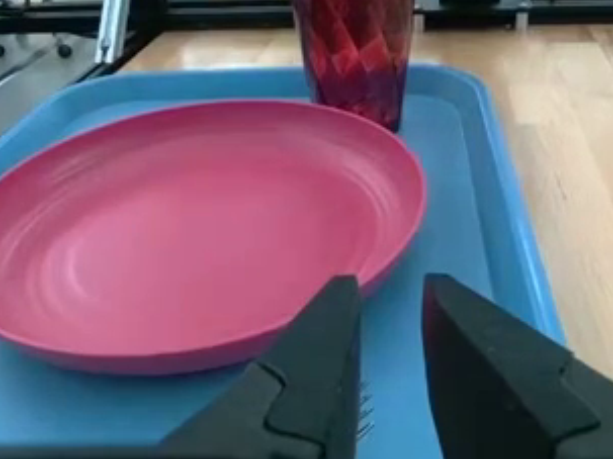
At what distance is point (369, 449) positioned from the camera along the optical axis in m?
0.257

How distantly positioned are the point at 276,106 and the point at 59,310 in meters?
0.199

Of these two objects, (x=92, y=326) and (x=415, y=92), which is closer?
(x=92, y=326)

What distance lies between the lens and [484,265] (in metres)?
0.345

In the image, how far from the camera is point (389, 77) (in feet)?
1.444

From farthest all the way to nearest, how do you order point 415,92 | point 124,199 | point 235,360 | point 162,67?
point 162,67 > point 415,92 > point 124,199 > point 235,360

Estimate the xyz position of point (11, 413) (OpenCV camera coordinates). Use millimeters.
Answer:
(-125, 78, 289)

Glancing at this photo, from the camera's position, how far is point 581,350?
290 mm

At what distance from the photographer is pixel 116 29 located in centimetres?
68.9

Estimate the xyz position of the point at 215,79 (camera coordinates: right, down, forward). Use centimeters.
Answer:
(-7.7, -12.8, 56.0)

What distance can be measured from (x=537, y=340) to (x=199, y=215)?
33.4 centimetres

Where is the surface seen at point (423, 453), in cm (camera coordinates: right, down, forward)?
(4.5, 8.5, 25.3)

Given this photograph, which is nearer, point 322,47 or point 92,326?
point 92,326

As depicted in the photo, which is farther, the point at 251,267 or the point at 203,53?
the point at 203,53

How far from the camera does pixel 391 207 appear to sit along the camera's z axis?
36.4 cm

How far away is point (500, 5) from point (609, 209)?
36.5cm

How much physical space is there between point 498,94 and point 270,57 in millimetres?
238

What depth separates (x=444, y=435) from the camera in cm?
9.2

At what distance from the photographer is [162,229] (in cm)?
39.0

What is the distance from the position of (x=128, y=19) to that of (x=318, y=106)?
40.3 cm

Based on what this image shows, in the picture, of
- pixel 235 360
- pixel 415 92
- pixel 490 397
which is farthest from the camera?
pixel 415 92

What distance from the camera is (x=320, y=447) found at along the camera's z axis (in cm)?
5.6

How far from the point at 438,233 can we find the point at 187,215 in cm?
15.0
